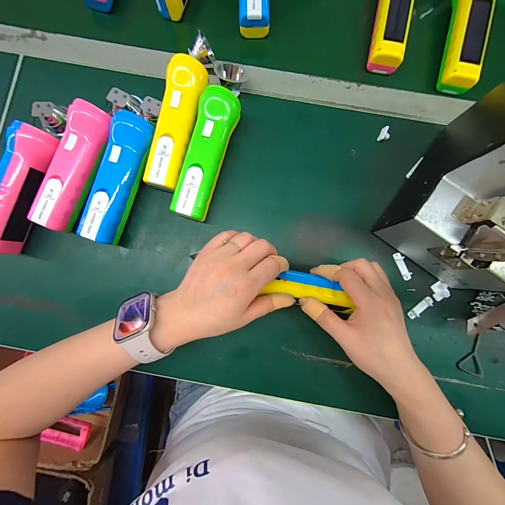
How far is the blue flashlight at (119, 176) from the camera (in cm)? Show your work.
Edge pixels: (137, 115), (96, 242)
True size ≈ 16.8 cm
Size in pixels = √((137 - 96)² + (242 - 115)²) = 133 px
Focal length ≈ 220 px
Depth = focal length × true size / size in pixels = 220 × 16.8 / 133 = 27.8 cm
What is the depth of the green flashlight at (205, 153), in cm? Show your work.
Edge pixels: (224, 87), (188, 217)
True size ≈ 17.1 cm
Size in pixels = √((224 - 188)² + (217 - 87)²) = 135 px
Depth = focal length × true size / size in pixels = 220 × 17.1 / 135 = 27.9 cm
